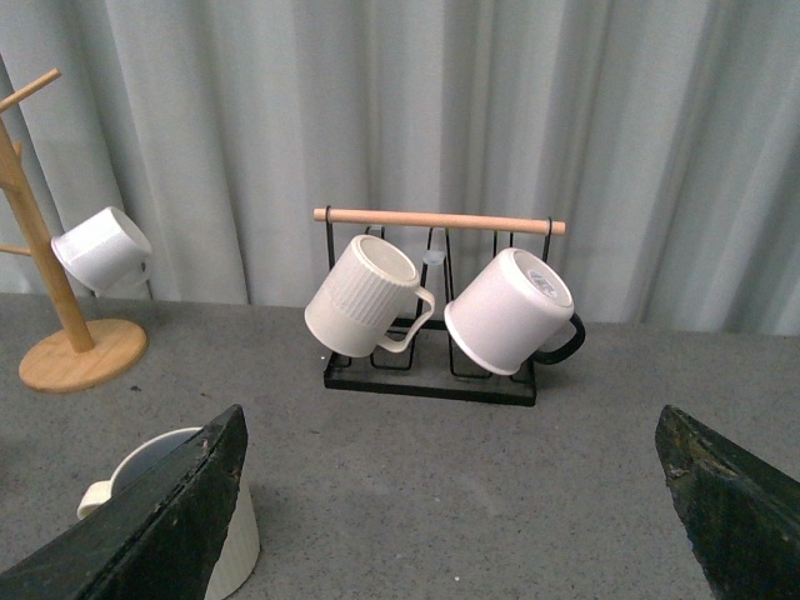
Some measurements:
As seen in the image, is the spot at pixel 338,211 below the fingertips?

no

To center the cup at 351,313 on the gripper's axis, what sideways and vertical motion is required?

left by 54 mm, then down by 168 mm

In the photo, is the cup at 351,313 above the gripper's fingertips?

yes

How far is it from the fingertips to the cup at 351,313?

roughly 366 mm

